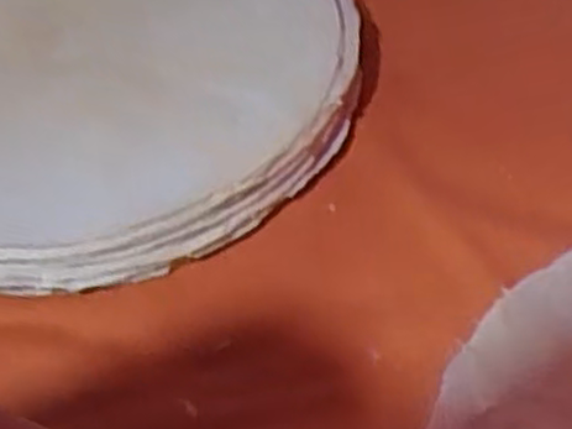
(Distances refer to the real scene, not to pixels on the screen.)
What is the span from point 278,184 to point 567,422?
0.241 metres

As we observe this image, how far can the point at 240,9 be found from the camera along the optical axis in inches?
28.52

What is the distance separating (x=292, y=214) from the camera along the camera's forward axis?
625 millimetres

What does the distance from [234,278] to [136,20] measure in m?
0.258

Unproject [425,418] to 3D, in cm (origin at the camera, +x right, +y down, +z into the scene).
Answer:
(7.8, 11.4, 50.3)

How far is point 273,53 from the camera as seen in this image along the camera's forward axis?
2.226 feet

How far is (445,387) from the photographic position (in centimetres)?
51.8

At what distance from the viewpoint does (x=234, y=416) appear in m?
0.523

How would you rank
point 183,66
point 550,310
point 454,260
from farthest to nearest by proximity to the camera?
point 183,66 → point 454,260 → point 550,310

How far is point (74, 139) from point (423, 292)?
0.900ft

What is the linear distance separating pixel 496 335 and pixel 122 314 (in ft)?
0.764

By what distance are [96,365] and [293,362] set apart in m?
0.118

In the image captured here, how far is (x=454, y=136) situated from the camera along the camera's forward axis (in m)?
0.675

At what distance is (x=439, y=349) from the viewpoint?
1.774 feet

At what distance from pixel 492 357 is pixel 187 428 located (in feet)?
0.593

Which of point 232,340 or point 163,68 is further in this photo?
point 163,68

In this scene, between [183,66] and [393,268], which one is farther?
[183,66]

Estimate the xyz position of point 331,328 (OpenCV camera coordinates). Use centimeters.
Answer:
(2.8, 6.9, 55.7)

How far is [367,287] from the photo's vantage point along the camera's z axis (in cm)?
58.2

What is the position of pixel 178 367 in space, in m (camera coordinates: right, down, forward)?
(-0.063, 0.092, 0.552)

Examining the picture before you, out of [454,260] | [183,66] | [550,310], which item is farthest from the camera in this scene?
[183,66]

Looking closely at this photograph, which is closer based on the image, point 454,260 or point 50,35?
point 454,260

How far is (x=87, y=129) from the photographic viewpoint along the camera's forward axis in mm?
681
